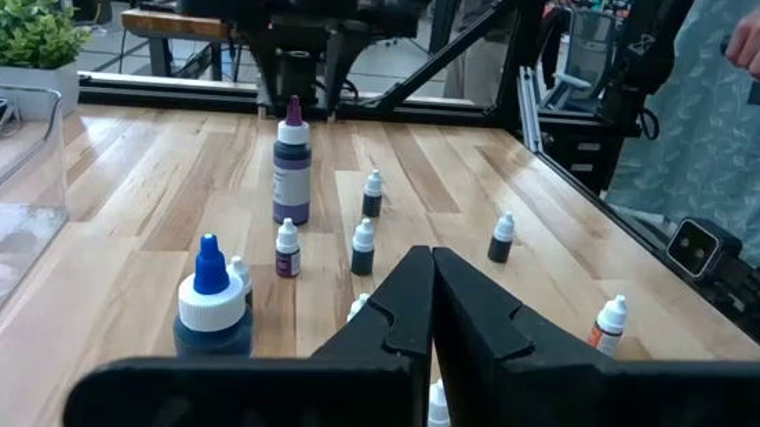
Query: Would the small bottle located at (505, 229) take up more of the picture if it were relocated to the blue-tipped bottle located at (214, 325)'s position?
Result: yes
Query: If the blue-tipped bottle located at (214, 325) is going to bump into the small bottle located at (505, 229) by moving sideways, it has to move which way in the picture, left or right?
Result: right
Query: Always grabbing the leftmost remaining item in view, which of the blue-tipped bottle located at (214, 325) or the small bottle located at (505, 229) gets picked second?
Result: the small bottle
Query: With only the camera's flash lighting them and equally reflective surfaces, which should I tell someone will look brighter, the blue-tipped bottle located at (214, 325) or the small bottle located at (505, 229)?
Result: the blue-tipped bottle
